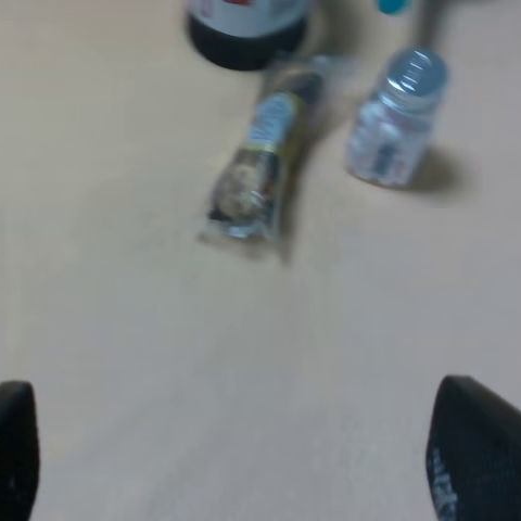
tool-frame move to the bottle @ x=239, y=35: right: 17 mm, up: 46 mm and forward: 322 mm
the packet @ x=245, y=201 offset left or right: right: 18 mm
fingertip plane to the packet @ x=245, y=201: 239 mm
